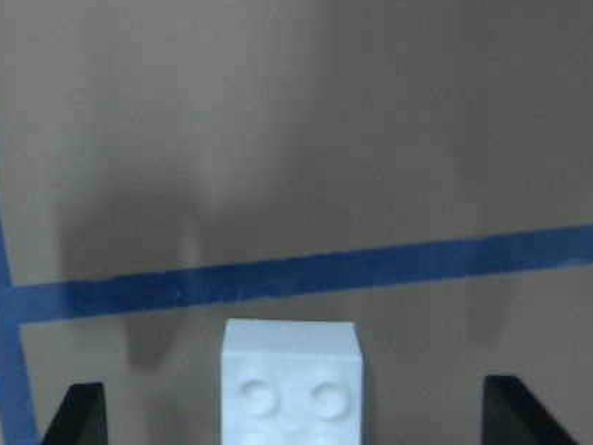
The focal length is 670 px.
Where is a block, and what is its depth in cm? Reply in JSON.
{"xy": [292, 424], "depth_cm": 15.2}
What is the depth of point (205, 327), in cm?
17.2
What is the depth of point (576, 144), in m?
0.161
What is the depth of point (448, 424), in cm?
17.2
